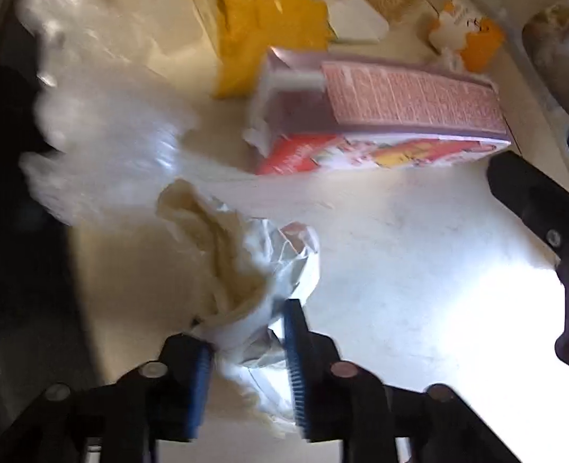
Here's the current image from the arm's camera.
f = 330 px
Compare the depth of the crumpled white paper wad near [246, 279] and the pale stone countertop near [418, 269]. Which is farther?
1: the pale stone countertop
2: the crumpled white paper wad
1: the pale stone countertop
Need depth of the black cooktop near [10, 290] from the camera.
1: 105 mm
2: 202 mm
1: 105 mm
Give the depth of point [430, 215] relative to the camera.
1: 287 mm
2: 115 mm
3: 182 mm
3: 182 mm
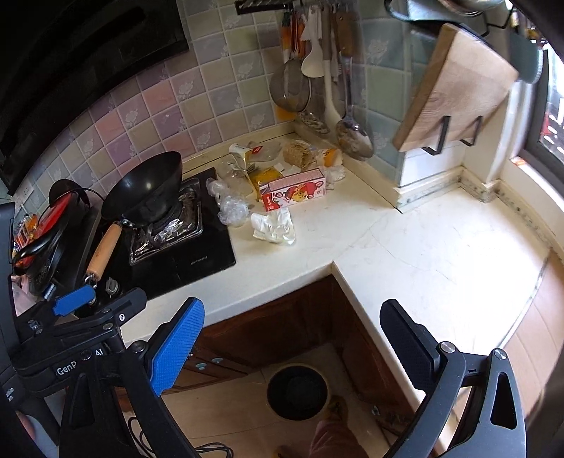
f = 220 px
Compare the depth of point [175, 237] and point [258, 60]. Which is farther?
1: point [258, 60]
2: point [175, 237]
1: point [258, 60]
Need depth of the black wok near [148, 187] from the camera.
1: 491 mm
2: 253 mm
1: 491 mm
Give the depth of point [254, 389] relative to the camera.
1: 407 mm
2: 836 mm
2: 836 mm
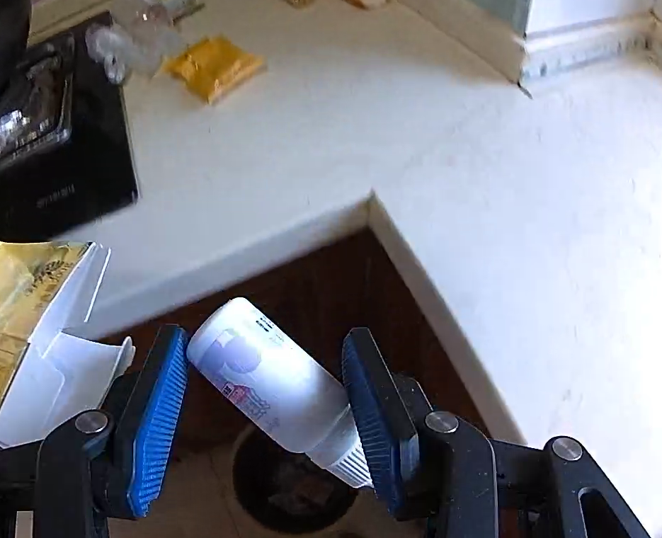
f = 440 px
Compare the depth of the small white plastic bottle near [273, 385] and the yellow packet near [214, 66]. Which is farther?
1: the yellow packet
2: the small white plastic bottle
1: the yellow packet
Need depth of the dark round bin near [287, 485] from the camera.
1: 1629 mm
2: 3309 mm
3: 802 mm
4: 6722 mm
3: 802 mm
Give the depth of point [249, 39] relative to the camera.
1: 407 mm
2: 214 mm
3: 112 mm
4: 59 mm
1: 407 mm
